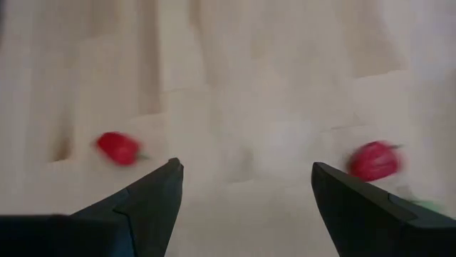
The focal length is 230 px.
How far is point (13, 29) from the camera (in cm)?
26.3
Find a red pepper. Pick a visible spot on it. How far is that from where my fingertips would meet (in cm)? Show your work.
Where the fingertips would meet: at (252, 169), depth ~ 10.9 cm
Red pepper: at (119, 146), depth ~ 19.4 cm
Ahead = object depth - fingertip depth = 19.4 - 10.9 = 8.5 cm
Right of the fingertips ~ -10.3 cm
Down from the fingertips ~ -0.4 cm
Total distance = sqrt(ahead**2 + right**2 + down**2) = sqrt(8.5**2 + (-10.3)**2 + (-0.4)**2) = 13.4 cm
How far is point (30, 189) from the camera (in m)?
0.212
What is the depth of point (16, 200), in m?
0.210
